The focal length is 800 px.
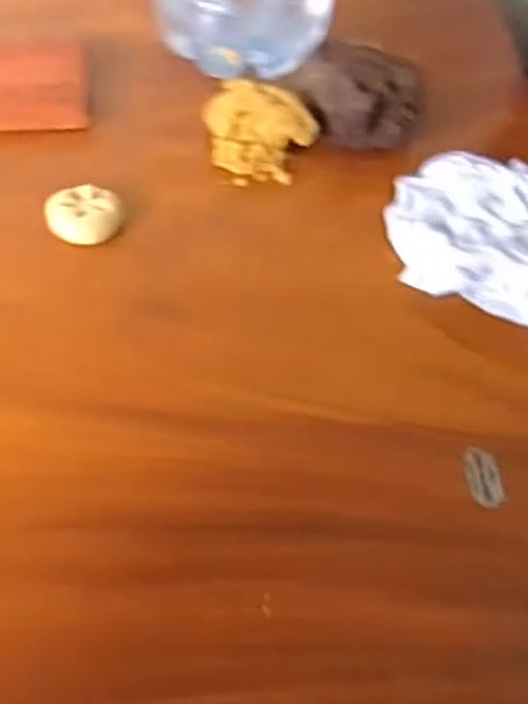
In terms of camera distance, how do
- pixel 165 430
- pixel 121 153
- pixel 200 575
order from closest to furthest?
pixel 200 575 → pixel 165 430 → pixel 121 153

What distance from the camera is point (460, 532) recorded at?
49.1cm

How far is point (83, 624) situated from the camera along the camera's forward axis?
17.34 inches

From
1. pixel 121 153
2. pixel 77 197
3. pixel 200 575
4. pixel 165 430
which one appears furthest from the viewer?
pixel 121 153

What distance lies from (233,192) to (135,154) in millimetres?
92

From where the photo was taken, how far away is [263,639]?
1.435ft

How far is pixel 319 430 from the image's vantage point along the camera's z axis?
21.50 inches

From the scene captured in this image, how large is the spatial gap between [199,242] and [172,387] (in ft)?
0.450

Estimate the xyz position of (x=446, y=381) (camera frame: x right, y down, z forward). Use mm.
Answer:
(128, 22, 571)

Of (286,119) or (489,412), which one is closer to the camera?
(489,412)

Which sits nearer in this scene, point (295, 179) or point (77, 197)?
point (77, 197)

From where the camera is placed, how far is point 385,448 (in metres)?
0.537

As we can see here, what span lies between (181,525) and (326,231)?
0.942 ft

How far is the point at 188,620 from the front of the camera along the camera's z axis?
0.445 m

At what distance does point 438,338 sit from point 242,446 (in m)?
0.174

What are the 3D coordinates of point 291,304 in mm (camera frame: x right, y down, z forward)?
(21, -35, 615)

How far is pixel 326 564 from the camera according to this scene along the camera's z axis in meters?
0.463

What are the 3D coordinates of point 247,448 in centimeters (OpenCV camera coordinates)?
(-1.1, 6.4, 52.7)

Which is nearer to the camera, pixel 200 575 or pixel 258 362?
pixel 200 575

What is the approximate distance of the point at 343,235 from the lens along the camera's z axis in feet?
2.152

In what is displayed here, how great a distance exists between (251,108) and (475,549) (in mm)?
407

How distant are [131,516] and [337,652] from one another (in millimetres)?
147

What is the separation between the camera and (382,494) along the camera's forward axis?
509 mm
